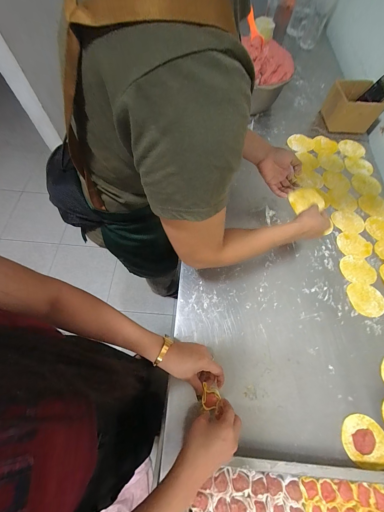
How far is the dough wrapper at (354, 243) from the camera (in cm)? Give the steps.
Endpoints: (336, 242), (372, 247)
True size ≈ 9.9 cm
Size in pixels = sqrt((372 - 336)^2 + (247 - 242)^2) = 36 px
Focal length ≈ 220 px
Distance from the camera = focal length * true size / size in pixels = 220 * 9.9 / 36 = 60.5 cm
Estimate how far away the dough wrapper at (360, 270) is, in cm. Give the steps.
Endpoints: (340, 270), (375, 270)
True size ≈ 9.0 cm
Size in pixels = 375 - 340 = 35 px
Distance from the camera = focal length * true size / size in pixels = 220 * 9.0 / 35 = 56.6 cm
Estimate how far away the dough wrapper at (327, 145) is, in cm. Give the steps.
Endpoints: (313, 145), (338, 145)
True size ≈ 8.2 cm
Size in pixels = 338 - 313 = 25 px
Distance from the camera = focal length * true size / size in pixels = 220 * 8.2 / 25 = 72.2 cm
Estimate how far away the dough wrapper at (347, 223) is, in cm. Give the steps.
Endpoints: (331, 219), (364, 223)
True size ≈ 9.5 cm
Size in pixels = sqrt((364 - 331)^2 + (223 - 219)^2) = 33 px
Distance from the camera = focal length * true size / size in pixels = 220 * 9.5 / 33 = 63.3 cm
